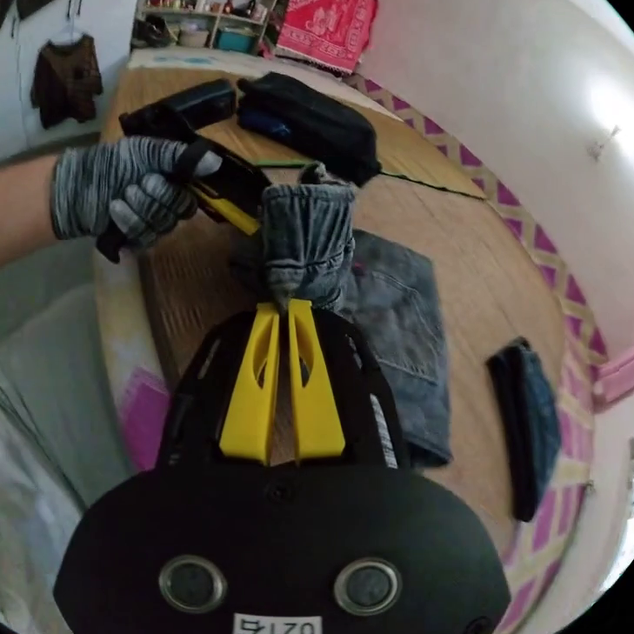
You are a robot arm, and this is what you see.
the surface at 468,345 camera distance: 47.2 cm.
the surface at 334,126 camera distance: 52.7 cm.
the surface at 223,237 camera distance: 33.1 cm.
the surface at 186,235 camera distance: 31.0 cm.
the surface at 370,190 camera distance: 60.4 cm.
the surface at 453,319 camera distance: 49.0 cm.
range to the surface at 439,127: 154.4 cm.
